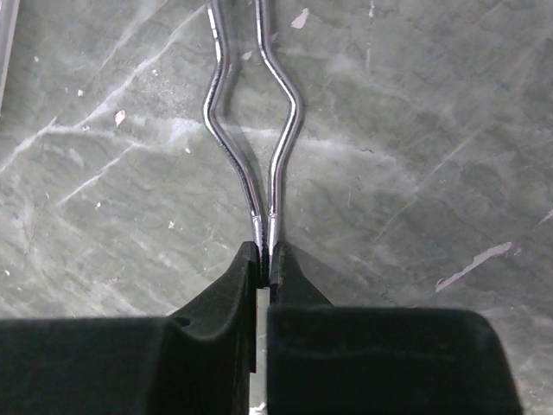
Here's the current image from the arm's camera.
Question: Less than 2 in from the camera: is that where the spot at column 515, row 232 is? Write 1 for yes and 0 for no.
Answer: 0

Question: Let me know the depth of the spot at column 264, row 85. Report lengths in inches. Number only.
Answer: 5.1

Question: How far is the spot at column 282, row 261 from where the picture was taken? Report lengths in inches. Number only.
Answer: 4.8

Question: Does the spot at column 498, row 308 or the spot at column 138, row 299 sit farther from the camera?
Answer: spot at column 138, row 299

Question: Let me check the distance from the spot at column 138, row 299 to the spot at column 264, row 85. Report lengths in inches. Number only.
Answer: 4.9

Question: Can you measure the spot at column 282, row 261 to the spot at column 498, row 308? Report lengths in inches. Number only.
Answer: 3.2

Question: Estimate the distance from the camera to the spot at column 229, row 81. Report lengths in inches. Number only.
Answer: 5.2

